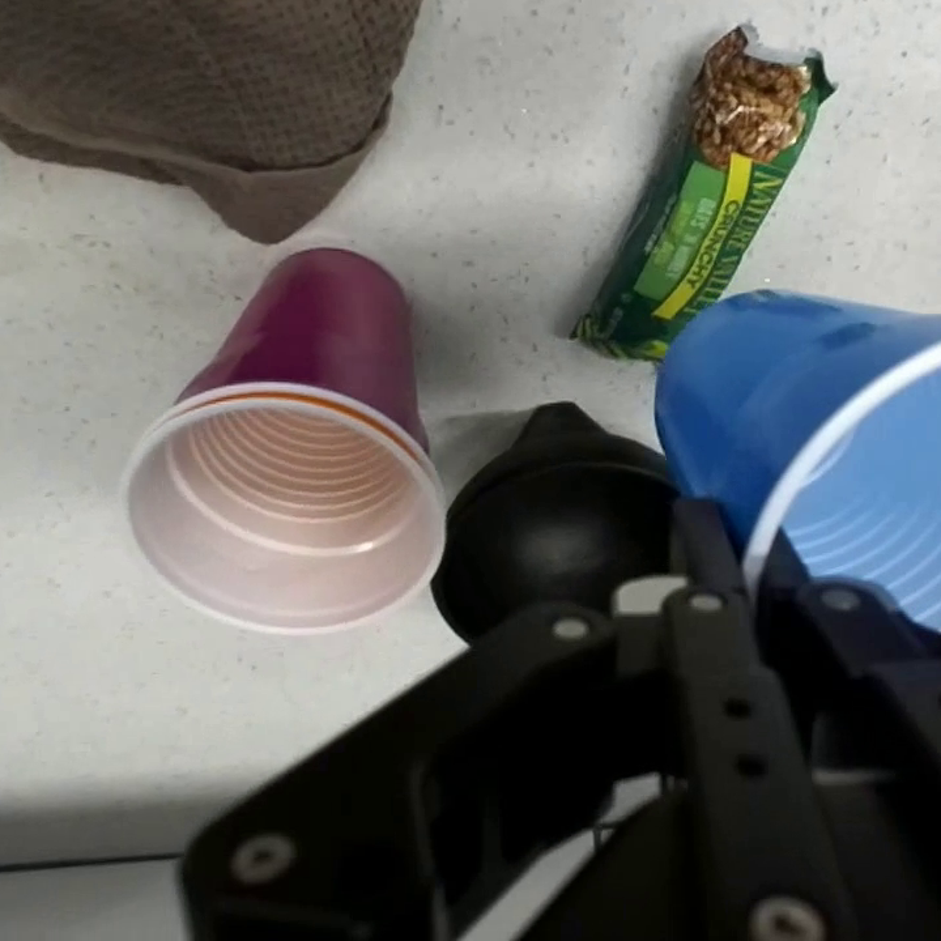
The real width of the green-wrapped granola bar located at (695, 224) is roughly 0.042 metres.
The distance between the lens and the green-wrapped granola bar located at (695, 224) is 0.336 metres.
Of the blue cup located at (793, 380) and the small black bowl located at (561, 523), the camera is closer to the blue cup.
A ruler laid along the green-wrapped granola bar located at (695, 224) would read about 0.120 metres.
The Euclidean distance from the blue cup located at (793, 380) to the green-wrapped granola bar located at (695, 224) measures 0.190 metres.
